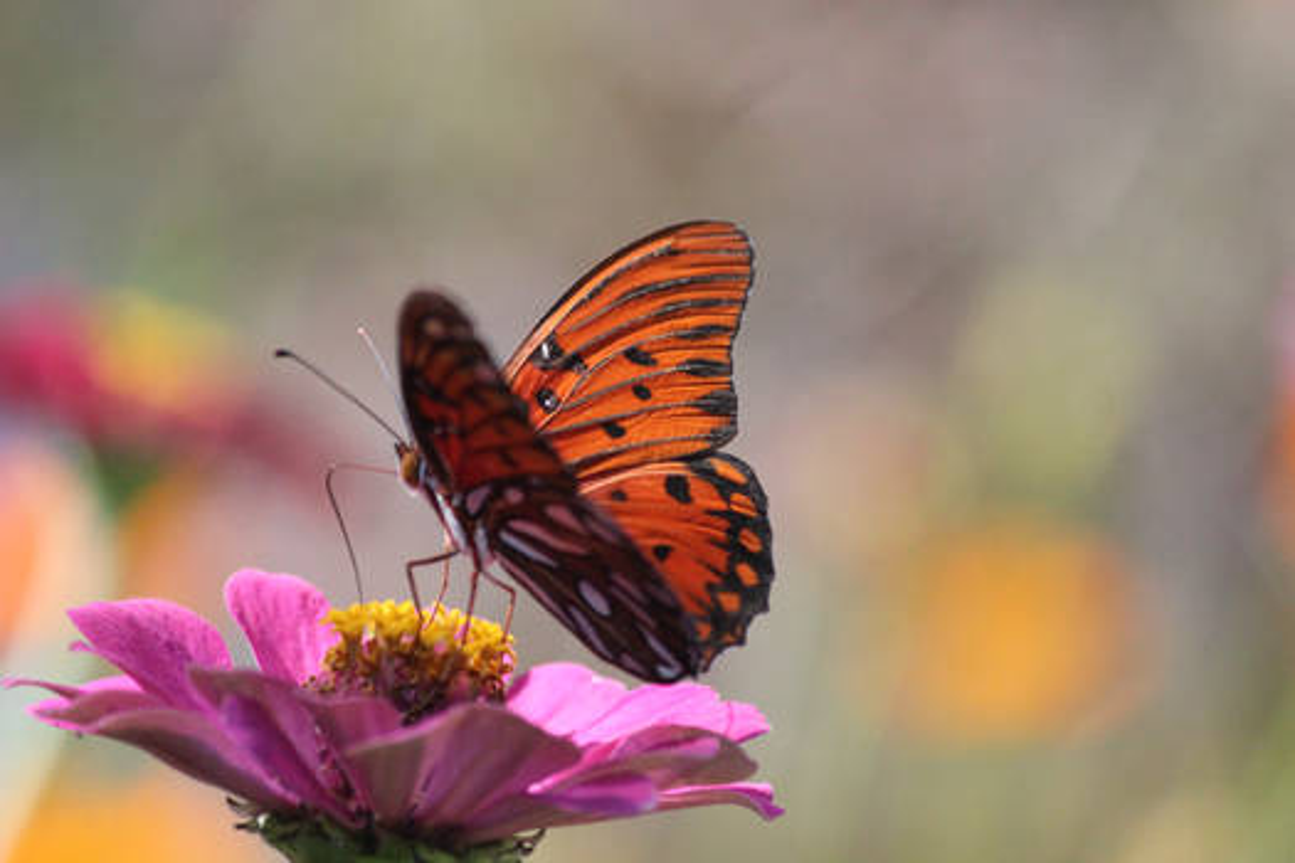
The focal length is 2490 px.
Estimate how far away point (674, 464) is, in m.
0.272
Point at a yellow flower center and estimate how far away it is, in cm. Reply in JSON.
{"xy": [415, 657], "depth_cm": 25.4}
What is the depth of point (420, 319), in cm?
22.6
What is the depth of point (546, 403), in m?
0.273
